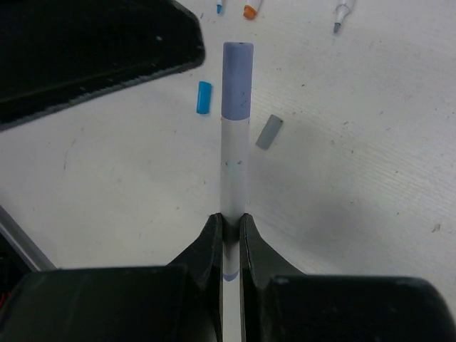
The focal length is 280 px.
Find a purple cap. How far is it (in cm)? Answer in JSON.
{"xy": [238, 53], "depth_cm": 10.8}
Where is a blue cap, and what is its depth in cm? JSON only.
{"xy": [204, 88], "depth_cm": 27.6}
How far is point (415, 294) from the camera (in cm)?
3.2
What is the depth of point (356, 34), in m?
0.230
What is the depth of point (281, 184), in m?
0.247
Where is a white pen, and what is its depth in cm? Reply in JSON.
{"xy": [344, 12], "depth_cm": 23.1}
